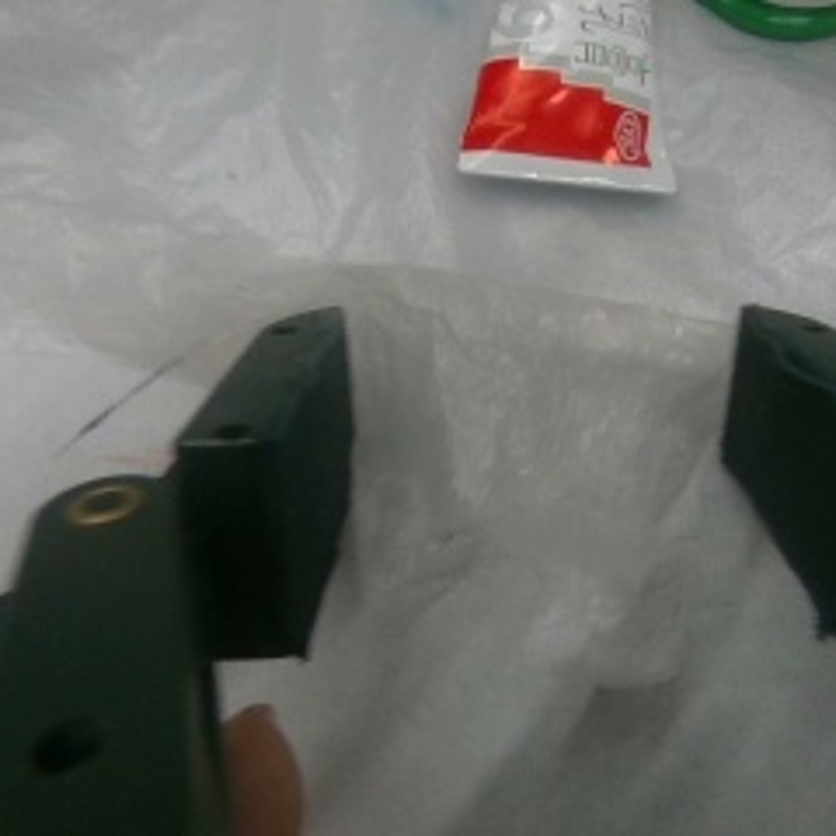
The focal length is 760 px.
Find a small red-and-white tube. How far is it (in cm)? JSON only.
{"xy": [566, 106], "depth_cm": 11.6}
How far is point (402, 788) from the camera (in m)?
0.088
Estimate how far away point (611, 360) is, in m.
0.110
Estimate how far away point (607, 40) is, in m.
0.121
